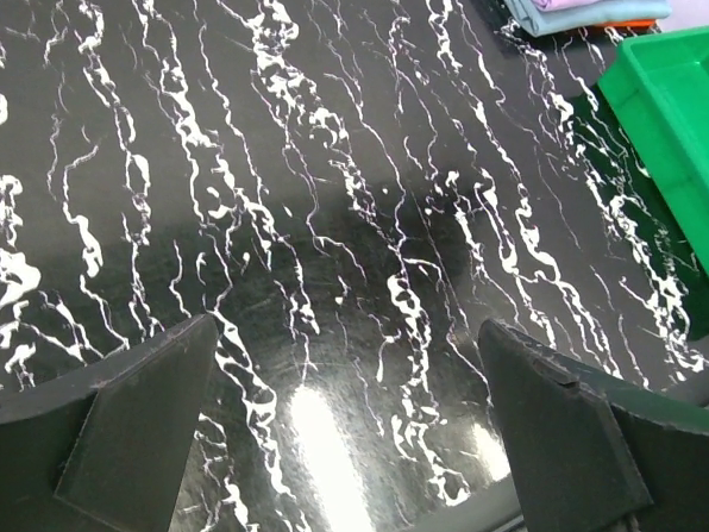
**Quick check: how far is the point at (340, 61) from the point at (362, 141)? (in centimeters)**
approx. 10.1 cm

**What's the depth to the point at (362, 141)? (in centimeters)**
approx. 48.1 cm

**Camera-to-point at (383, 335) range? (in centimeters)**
approx. 41.8 cm

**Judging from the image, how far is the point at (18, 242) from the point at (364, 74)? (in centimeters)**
approx. 36.8 cm

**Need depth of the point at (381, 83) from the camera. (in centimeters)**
approx. 51.3 cm

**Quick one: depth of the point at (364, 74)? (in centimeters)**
approx. 51.1 cm

